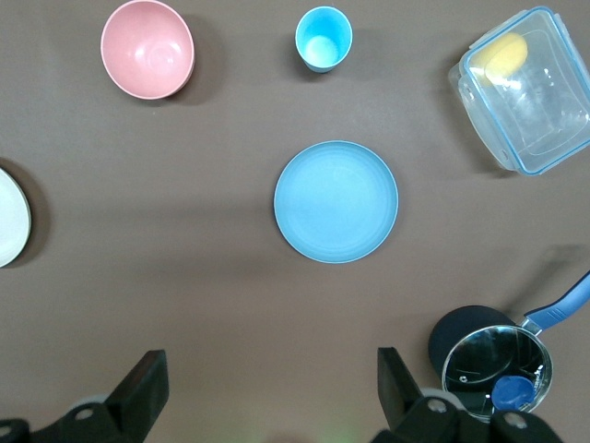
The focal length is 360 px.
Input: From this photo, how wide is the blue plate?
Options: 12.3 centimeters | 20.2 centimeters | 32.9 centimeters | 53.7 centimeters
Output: 20.2 centimeters
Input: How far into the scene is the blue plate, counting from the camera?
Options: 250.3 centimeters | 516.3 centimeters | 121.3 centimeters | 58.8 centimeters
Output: 58.8 centimeters
